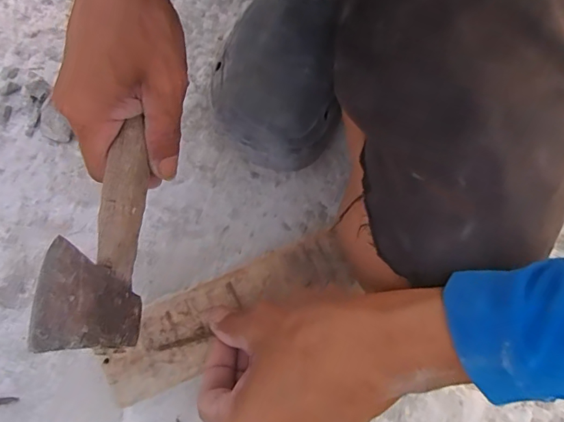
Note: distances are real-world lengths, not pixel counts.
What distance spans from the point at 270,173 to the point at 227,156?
0.132 ft

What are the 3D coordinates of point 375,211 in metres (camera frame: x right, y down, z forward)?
(0.048, 0.000, 0.242)

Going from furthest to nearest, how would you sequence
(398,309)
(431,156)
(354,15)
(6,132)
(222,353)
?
(6,132) > (354,15) > (222,353) > (431,156) > (398,309)

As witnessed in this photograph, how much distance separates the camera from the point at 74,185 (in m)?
0.365

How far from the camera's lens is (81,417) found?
304 mm

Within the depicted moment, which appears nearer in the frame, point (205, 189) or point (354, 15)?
point (354, 15)

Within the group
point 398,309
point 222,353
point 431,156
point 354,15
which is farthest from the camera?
point 354,15

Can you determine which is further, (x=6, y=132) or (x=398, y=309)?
(x=6, y=132)

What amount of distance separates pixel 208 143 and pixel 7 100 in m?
0.187

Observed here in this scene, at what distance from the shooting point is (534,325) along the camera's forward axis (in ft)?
0.600

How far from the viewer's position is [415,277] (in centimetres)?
22.6

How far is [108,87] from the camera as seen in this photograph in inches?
9.54

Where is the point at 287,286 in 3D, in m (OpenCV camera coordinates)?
(0.003, 0.052, 0.317)

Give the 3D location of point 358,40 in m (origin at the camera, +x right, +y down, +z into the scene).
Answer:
(0.049, -0.111, 0.299)

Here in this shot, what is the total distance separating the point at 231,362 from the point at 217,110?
0.648 feet

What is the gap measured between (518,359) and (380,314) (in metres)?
0.053

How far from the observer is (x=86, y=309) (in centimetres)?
21.1

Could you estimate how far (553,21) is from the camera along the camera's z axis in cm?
24.9

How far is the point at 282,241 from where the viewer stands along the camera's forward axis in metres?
0.370

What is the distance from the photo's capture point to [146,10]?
241mm

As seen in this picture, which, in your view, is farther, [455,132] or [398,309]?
[455,132]

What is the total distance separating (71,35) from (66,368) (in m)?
0.225

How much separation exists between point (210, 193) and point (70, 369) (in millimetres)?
169
